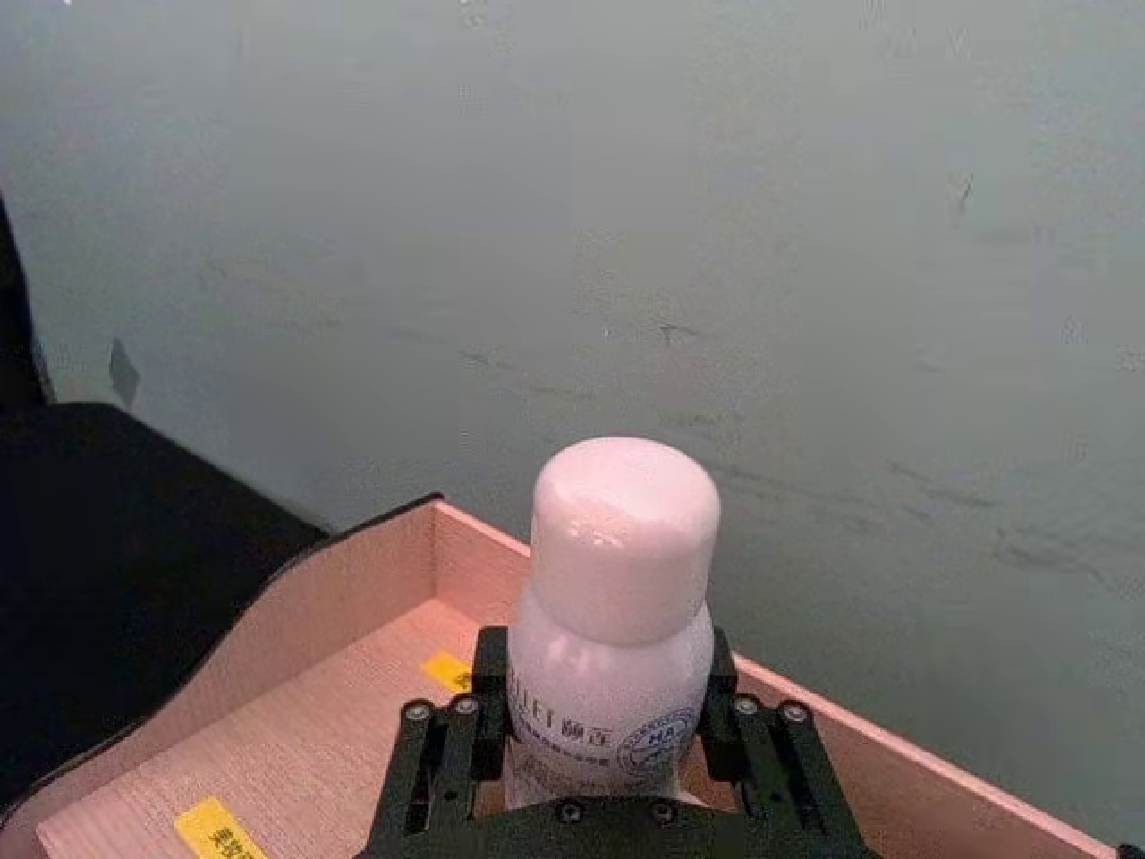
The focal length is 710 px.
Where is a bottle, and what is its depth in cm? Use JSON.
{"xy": [610, 634], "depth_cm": 11.9}
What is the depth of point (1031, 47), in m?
0.218
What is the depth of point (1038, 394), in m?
0.245
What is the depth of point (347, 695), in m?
0.290
